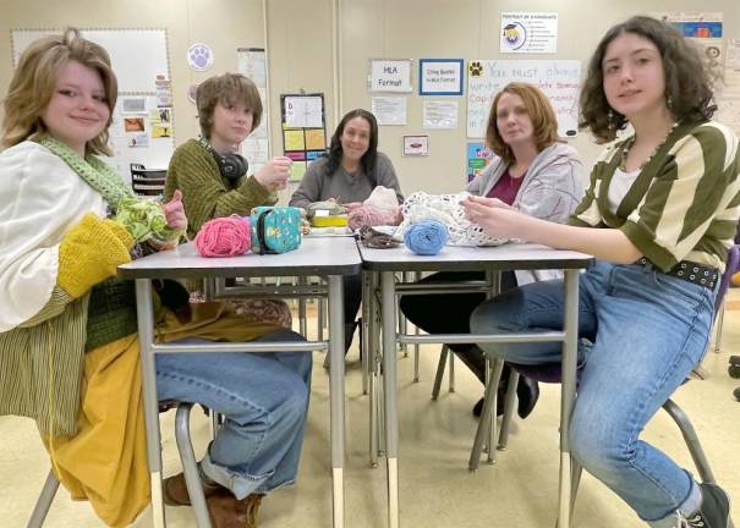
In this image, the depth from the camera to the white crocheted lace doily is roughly 2.07 m.
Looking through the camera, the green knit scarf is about 1.86 m away.
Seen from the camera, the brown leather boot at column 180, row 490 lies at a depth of 2.28 m.
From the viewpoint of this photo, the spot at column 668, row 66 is 2.01 m away.
